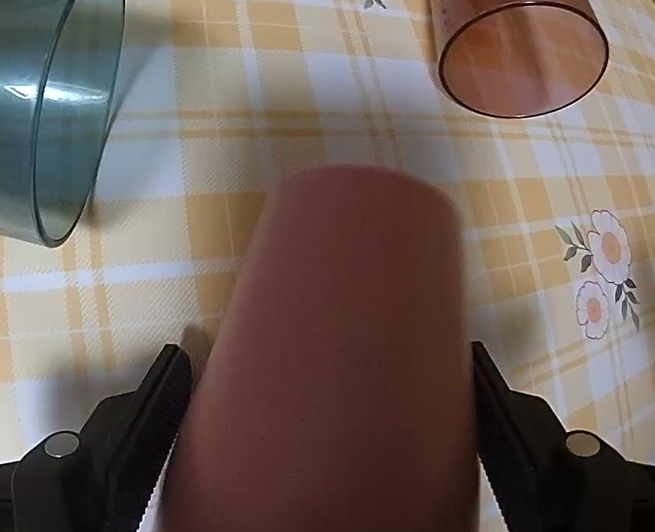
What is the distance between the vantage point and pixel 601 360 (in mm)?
191

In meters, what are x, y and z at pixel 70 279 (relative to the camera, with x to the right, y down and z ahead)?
(-0.071, 0.005, 0.120)

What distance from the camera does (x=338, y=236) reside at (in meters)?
0.09

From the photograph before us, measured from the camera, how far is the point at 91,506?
6.4 centimetres

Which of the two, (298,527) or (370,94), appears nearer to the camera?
(298,527)

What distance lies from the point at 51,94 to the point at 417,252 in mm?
102

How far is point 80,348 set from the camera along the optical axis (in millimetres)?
117

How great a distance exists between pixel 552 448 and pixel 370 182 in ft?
0.21

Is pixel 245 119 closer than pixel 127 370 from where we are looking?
No

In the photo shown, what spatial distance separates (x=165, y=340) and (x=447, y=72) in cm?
14.2

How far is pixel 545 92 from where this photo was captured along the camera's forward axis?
0.598 feet

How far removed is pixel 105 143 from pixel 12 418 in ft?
0.28

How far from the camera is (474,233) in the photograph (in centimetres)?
17.6

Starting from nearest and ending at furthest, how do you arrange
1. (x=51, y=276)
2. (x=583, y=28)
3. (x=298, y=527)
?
1. (x=298, y=527)
2. (x=51, y=276)
3. (x=583, y=28)

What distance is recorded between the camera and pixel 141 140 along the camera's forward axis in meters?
0.14

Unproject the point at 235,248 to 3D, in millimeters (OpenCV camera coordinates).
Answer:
(-27, -5, 141)

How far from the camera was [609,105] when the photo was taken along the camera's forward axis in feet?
0.80

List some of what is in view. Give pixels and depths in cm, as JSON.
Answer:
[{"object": "brown opaque cup", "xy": [332, 432], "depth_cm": 7.3}, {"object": "checked tablecloth", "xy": [246, 80], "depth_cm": 15.4}]
